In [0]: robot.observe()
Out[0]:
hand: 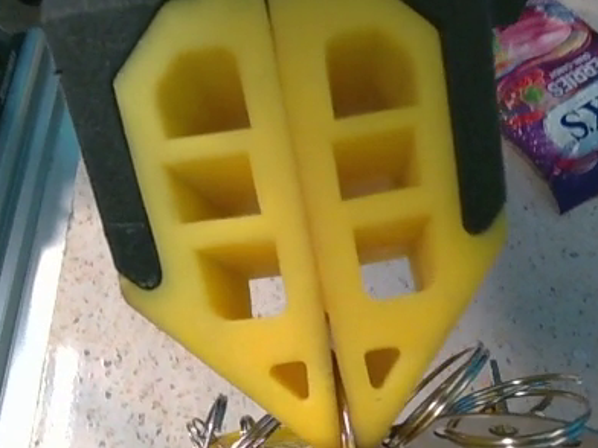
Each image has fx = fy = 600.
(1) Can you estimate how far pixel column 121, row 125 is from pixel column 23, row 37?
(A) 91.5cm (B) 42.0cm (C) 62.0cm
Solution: B
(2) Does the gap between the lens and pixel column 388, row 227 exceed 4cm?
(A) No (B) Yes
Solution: B
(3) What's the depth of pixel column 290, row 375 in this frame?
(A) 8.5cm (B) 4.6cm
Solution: A
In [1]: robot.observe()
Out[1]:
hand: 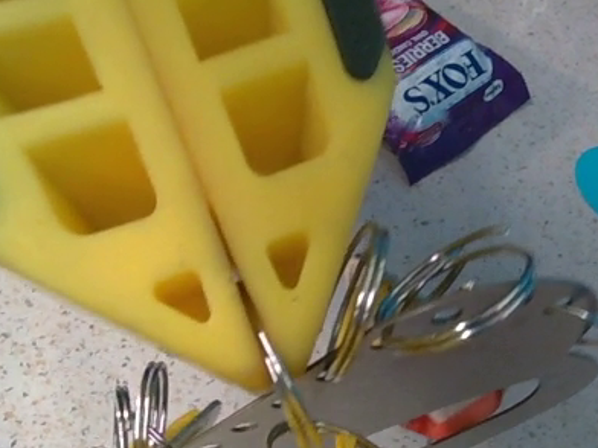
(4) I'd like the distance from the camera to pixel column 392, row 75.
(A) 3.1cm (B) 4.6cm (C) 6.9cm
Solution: C
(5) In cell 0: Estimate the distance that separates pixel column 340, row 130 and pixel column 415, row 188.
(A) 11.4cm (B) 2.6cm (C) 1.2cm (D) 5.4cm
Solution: C
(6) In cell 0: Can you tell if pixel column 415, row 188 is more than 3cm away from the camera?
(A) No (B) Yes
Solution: B
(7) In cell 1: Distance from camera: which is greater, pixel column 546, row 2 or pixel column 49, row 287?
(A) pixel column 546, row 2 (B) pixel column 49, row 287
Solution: A
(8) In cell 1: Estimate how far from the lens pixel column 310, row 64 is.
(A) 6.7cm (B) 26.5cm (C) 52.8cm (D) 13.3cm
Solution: A
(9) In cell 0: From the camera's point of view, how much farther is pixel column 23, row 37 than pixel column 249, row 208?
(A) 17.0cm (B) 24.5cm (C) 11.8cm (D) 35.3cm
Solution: D
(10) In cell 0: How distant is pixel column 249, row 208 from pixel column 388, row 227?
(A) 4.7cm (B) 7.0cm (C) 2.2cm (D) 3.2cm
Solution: C
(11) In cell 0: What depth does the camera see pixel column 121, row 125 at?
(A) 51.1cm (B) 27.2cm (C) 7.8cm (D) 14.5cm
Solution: C
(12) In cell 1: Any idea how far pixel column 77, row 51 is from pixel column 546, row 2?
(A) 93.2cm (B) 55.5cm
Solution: B
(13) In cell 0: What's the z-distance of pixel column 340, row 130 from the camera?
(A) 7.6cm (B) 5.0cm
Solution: A
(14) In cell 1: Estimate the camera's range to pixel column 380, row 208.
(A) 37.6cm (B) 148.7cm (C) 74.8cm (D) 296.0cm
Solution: A
